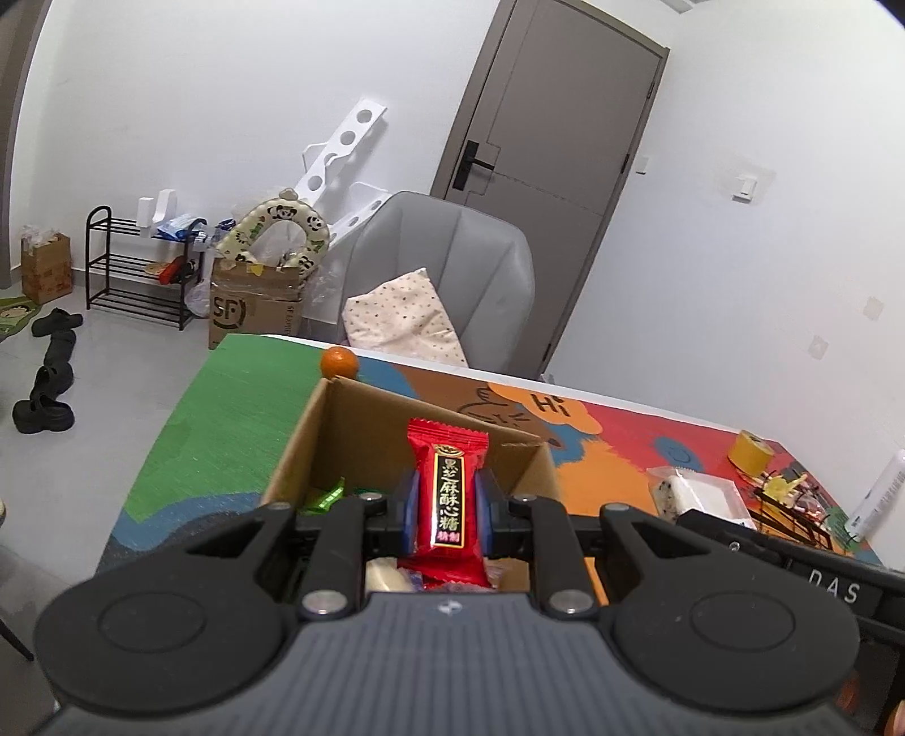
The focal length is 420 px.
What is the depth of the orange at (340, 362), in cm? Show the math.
Real span ≈ 4.1 cm
Edges: (320, 362), (358, 362)
Apparent span = 358 - 320 = 38 px
Depth = focal length · real span / apparent span = 420 · 4.1 / 38 = 45.3 cm
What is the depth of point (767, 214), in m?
0.958
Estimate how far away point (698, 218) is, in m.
1.278
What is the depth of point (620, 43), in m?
1.422
